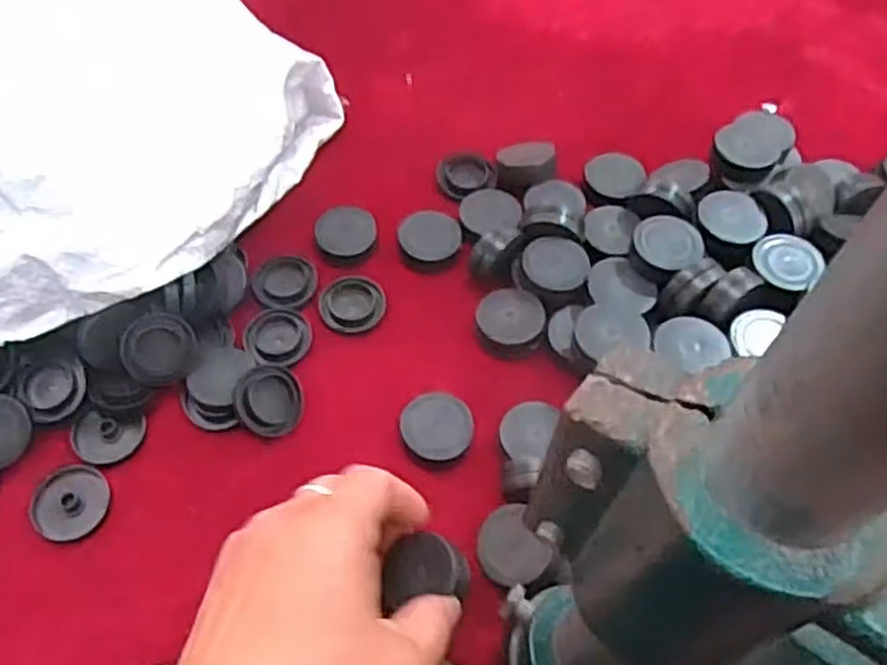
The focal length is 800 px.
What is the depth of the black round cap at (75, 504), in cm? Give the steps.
Edges: (30, 504), (110, 504)
Actual span ~ 3.6 cm
Apparent span = 110 - 30 = 80 px
Depth = focal length * actual span / apparent span = 800 * 3.6 / 80 = 36.0 cm
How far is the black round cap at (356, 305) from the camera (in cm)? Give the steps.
Edges: (318, 305), (387, 305)
Actual span ~ 3.5 cm
Apparent span = 387 - 318 = 69 px
Depth = focal length * actual span / apparent span = 800 * 3.5 / 69 = 40.6 cm
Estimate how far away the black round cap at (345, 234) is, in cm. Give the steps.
Edges: (313, 234), (378, 234)
Actual span ~ 3.4 cm
Apparent span = 378 - 313 = 65 px
Depth = focal length * actual span / apparent span = 800 * 3.4 / 65 = 41.8 cm
